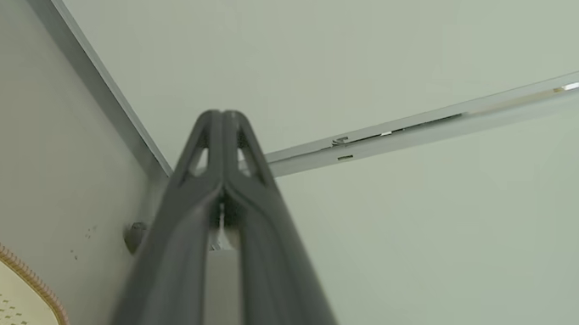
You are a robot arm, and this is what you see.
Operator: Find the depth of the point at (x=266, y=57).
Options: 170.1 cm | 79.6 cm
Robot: 79.6 cm
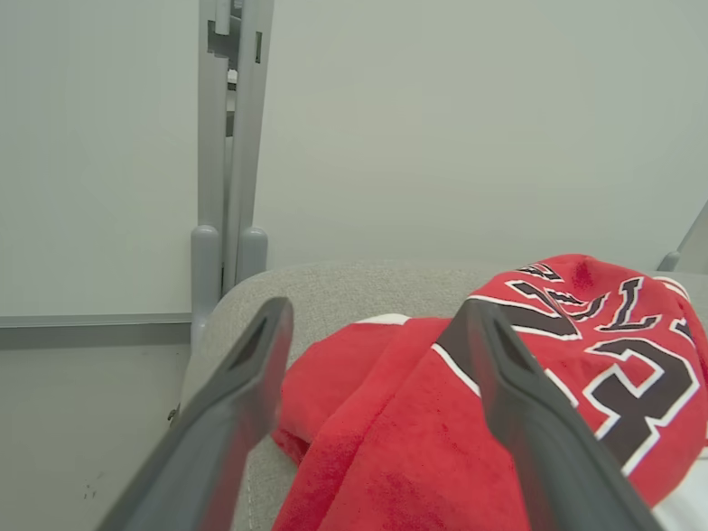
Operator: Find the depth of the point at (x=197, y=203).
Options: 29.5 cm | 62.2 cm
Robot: 62.2 cm
